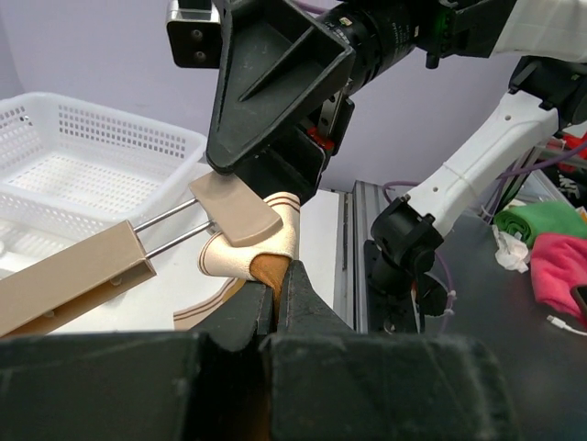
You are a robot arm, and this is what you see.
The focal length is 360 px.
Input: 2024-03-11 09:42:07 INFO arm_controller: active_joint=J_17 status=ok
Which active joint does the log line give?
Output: The active joint is J_17.
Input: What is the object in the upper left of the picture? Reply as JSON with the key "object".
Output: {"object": "white plastic basket"}
Input: What depth would a depth sensor at the camera report for the brown fabric at pixel <267, 272> in cm?
Output: Approximately 11.5cm.
Input: How big is the depth gap between the spot at pixel <528, 373> and the cream waistband at pixel <276, 241> in cm?
Output: About 35.3cm.
Input: Please verify whether the lens is less than 30cm from the spot at pixel <401, 82>.
Output: no
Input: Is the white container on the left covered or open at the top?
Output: Open at the top
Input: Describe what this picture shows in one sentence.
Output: Robot arms are working at a table, with striped cream and brown fabric by a tan device with metal rods and a white basket behind.
Input: Find the distance between the point at pixel <237, 208> and the camera. (in cm)
Output: 13.7cm.
